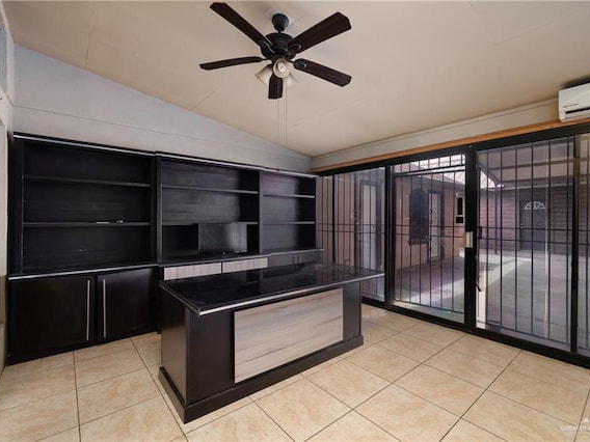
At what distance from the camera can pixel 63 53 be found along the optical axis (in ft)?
9.71

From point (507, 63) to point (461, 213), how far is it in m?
1.72

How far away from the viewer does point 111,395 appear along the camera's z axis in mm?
2095

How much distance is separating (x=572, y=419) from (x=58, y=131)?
17.5ft

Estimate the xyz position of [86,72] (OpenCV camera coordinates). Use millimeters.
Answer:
(-2501, -1787, 3281)

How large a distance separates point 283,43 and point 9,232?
119 inches

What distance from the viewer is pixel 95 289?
2.83 m

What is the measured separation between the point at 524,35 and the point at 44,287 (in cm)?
459

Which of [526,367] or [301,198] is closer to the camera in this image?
[526,367]

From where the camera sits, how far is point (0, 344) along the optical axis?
232cm

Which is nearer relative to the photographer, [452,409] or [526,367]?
[452,409]

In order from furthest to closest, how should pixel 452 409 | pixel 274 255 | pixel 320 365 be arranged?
pixel 274 255, pixel 320 365, pixel 452 409

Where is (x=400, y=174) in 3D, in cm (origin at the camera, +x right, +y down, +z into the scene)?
(156, -68, 418)

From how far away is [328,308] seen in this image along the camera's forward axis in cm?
267

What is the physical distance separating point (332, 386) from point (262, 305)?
2.92 ft

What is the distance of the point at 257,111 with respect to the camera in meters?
3.86

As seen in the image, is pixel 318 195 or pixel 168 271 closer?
pixel 168 271

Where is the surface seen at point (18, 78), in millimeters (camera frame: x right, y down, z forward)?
(-2981, -1537, 2924)

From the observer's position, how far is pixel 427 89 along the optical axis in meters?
2.94

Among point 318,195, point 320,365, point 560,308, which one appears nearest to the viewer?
point 320,365

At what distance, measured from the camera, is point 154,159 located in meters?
3.39

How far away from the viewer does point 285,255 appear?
454 cm

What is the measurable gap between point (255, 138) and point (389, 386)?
4012 mm
